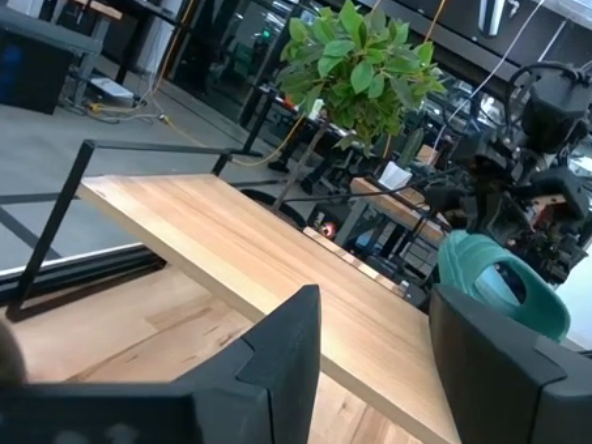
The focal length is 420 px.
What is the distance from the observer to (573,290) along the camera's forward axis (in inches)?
151.54

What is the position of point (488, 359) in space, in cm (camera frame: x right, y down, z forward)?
(3.4, 2.4, 7.1)

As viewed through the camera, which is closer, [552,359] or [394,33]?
[552,359]

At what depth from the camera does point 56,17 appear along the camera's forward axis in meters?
3.295

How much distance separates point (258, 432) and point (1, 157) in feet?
9.708

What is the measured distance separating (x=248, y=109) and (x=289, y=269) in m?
4.662

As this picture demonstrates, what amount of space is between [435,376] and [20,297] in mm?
374

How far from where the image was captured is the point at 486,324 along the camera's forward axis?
0.077 meters

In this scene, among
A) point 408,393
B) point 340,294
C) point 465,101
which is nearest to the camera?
point 408,393

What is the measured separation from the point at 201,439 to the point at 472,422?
62 mm

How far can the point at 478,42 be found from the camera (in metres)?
4.188

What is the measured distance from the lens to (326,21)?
539 mm

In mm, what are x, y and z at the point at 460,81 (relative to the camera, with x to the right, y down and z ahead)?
(1733, -1477, 4307)

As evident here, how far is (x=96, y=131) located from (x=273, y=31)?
212.3 cm

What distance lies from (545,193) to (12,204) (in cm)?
236.7

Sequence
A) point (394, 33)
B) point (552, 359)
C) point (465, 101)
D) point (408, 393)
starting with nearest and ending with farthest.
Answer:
point (552, 359), point (408, 393), point (394, 33), point (465, 101)

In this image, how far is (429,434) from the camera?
10.55 inches

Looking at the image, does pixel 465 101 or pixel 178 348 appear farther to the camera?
pixel 465 101

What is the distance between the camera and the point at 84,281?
18.32 inches

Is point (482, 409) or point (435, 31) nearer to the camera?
point (482, 409)

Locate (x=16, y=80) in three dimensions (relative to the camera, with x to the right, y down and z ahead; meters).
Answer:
(-1.882, -0.960, 3.080)

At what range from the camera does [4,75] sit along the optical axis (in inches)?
118.84

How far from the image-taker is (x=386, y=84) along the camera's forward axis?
533 mm
